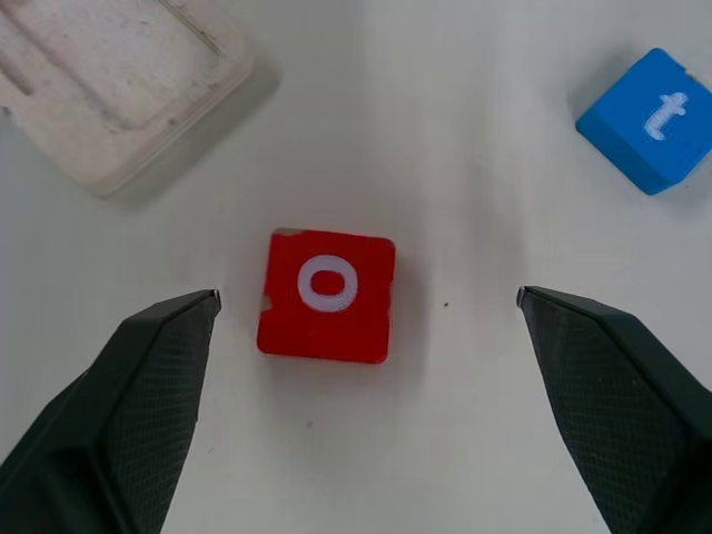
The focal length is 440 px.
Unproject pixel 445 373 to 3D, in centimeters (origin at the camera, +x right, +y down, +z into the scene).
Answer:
(2.5, 2.8, 11.6)

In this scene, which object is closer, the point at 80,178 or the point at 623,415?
the point at 623,415

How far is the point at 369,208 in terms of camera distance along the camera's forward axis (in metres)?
0.125

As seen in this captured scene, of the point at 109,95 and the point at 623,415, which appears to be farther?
the point at 109,95

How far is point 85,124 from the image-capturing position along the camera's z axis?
0.126m

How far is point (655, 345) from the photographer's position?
0.225ft

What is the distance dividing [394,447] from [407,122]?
0.300ft

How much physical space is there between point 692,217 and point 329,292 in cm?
10.7

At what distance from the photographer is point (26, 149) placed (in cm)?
12.5

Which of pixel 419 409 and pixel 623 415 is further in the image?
pixel 419 409

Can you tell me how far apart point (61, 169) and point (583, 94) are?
155mm

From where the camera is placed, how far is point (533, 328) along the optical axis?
0.103 m

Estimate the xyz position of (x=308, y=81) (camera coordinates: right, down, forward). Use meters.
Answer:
(-0.012, -0.056, 0.132)

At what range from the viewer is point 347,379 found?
11.4 centimetres

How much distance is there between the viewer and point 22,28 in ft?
0.433

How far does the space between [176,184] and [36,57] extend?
0.194ft

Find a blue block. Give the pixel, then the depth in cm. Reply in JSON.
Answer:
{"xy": [651, 121], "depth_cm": 12.3}

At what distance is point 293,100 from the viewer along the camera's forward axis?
131 millimetres
